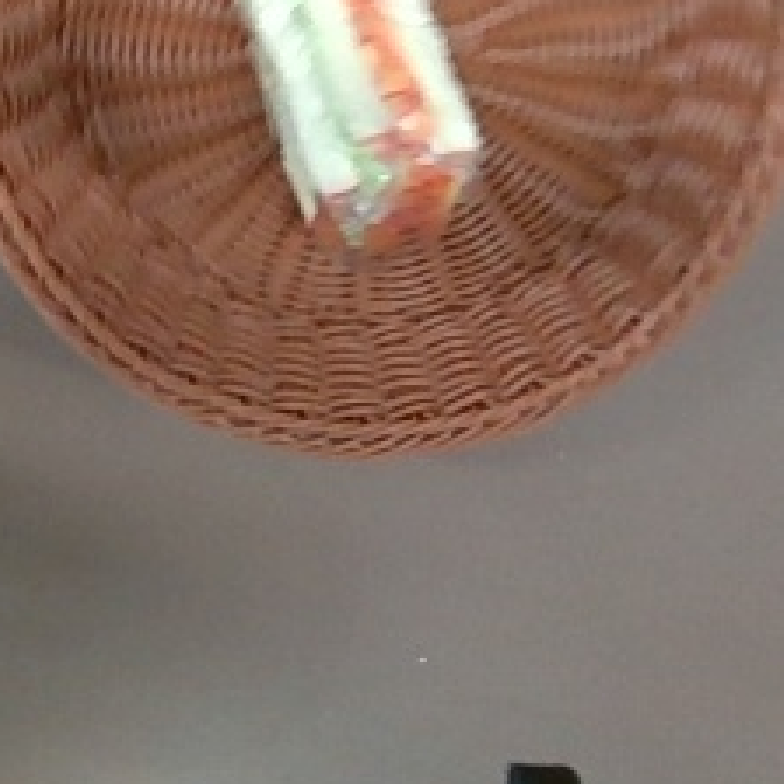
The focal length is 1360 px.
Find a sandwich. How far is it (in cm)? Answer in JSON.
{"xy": [348, 22], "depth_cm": 41.3}
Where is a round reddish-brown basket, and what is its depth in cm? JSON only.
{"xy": [106, 225], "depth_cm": 51.2}
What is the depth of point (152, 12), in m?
0.49
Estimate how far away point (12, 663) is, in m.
0.62
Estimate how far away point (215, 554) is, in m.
0.59
